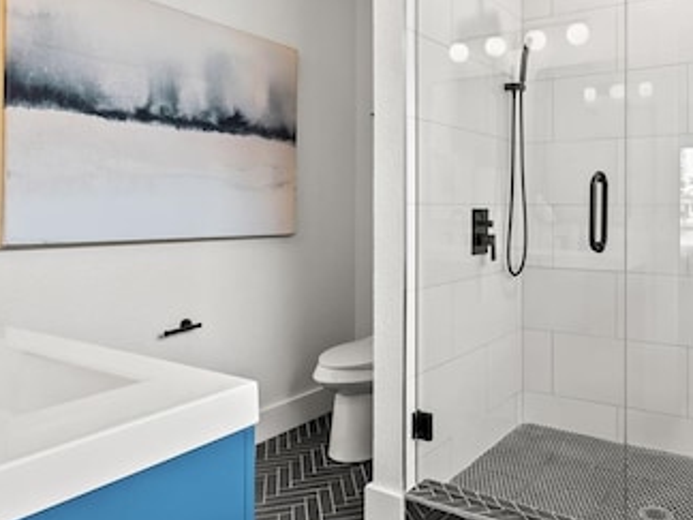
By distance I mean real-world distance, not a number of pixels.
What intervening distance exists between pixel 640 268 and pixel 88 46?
7.50 feet

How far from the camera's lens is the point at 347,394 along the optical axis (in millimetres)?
2798

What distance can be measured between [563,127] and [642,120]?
320mm

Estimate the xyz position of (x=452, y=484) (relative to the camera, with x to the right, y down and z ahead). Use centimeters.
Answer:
(40, 81, 226)

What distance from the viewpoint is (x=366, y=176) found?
11.7 ft

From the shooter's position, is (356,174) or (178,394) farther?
(356,174)

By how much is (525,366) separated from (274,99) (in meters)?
1.75

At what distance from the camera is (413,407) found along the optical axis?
88.8 inches

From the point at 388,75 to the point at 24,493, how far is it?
178 centimetres

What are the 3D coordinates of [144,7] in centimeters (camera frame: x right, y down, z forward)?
(-77, -101, 256)

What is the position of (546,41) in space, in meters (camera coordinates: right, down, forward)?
(0.82, -0.90, 2.35)

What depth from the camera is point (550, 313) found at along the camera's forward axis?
8.37 feet

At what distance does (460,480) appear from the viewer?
7.51 feet

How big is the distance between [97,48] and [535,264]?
190 cm

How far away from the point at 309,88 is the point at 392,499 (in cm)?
207

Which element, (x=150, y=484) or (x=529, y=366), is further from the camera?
(x=529, y=366)

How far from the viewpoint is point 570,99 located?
233 centimetres

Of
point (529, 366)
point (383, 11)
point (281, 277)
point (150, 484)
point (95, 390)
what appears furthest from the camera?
point (281, 277)

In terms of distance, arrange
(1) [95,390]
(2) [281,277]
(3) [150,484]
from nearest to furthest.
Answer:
(3) [150,484], (1) [95,390], (2) [281,277]

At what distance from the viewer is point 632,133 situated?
225 cm

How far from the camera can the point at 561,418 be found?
258 centimetres

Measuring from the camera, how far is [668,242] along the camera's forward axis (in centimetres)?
227
